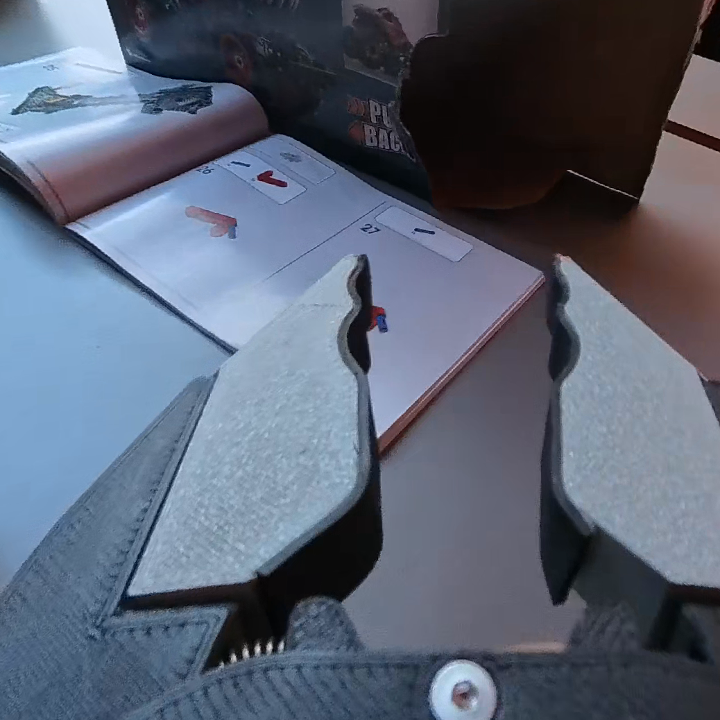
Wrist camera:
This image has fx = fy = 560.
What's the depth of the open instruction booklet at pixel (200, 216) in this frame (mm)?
Approximately 290 mm.

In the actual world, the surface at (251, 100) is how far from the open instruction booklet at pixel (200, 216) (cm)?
Approximately 9.2 cm.

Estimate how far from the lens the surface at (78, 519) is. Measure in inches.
Approximately 3.1 in.

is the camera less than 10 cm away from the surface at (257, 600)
Yes.

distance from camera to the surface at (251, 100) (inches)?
Approximately 13.1 in.

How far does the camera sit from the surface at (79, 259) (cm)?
Approximately 27.8 cm.

